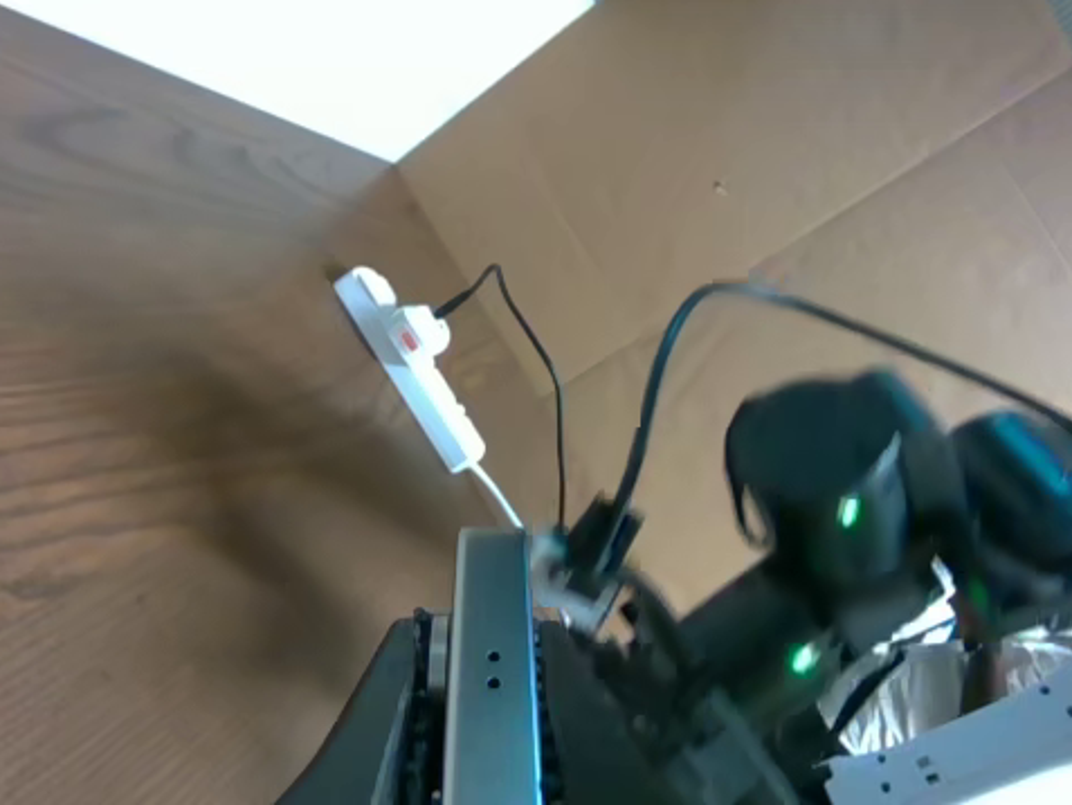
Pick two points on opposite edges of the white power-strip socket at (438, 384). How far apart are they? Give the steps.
Real size ≈ 21.1 cm
Opposite edges: (361, 266), (483, 452)
Size in pixels = √((483 − 361)² + (452 − 266)²) = 222 px
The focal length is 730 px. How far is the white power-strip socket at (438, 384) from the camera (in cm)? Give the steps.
Distance = focal length × real size ÷ size in pixels = 730 × 21.1 ÷ 222 = 69.4 cm
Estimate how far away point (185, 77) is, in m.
0.651
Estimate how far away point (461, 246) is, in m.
1.089
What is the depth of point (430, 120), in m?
1.057
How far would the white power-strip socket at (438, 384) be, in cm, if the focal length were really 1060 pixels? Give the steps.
Distance = focal length × real size ÷ size in pixels = 1060 × 21.1 ÷ 222 = 100.7 cm
